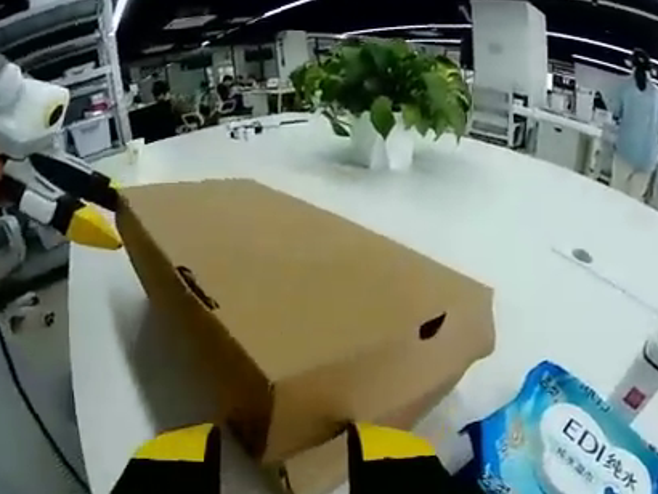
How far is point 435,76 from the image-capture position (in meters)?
0.56

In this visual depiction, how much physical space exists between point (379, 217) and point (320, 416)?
1.358 feet

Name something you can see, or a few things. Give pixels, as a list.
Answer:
- blue wipes pack (578, 478)

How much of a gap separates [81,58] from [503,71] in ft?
18.45

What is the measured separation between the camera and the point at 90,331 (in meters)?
0.29

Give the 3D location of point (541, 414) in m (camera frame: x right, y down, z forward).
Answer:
(0.138, 0.098, 0.162)

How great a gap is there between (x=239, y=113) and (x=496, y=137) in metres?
4.56

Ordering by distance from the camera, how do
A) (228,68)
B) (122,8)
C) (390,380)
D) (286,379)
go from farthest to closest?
(228,68)
(122,8)
(390,380)
(286,379)

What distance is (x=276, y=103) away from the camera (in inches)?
230.19

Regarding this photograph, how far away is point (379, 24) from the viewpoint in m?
5.35

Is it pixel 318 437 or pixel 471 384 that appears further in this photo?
pixel 471 384

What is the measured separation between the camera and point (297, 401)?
0.300ft

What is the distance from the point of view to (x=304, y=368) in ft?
0.30

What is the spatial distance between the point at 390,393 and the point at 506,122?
10.758 ft

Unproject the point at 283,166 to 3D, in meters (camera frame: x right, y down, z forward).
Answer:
(-0.102, -0.188, 0.762)

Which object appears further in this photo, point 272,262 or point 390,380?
point 272,262

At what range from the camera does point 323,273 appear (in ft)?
0.51

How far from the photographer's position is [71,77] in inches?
55.84
